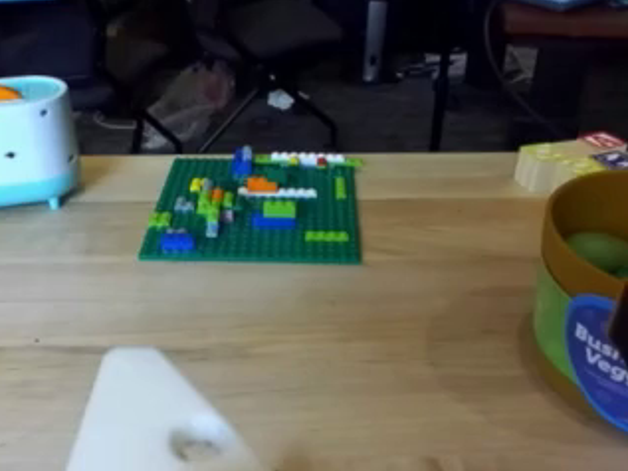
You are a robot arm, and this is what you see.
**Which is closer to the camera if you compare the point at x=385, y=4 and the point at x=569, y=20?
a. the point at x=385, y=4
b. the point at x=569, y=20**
b.

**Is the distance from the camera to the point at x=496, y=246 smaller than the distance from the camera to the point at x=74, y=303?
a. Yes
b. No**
b.

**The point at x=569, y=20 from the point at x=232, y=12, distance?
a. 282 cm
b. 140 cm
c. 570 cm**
b.

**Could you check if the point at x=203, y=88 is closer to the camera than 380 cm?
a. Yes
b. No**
a.

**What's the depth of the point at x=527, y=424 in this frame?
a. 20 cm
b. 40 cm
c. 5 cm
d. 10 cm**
b.

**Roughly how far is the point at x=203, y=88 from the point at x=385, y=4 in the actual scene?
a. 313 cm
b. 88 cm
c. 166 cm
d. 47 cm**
b.

